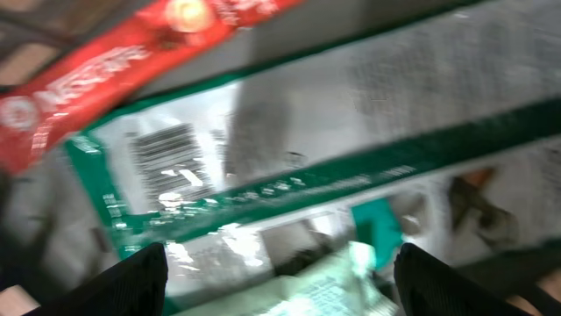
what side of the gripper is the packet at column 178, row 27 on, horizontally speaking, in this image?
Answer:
left
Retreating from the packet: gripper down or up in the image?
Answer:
down
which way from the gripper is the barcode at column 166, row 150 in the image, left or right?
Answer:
left
